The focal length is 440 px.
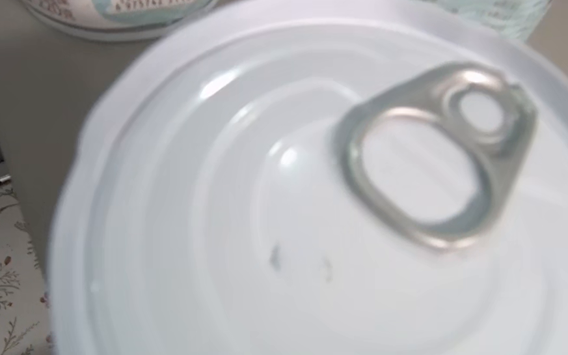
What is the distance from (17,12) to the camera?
0.149 m

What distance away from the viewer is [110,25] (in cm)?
14.2

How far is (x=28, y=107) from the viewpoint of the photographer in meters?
0.131

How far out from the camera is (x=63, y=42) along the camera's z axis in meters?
0.145

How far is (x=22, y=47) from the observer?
0.467 feet

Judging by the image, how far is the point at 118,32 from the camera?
14.4cm

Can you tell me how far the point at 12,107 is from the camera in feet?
0.428
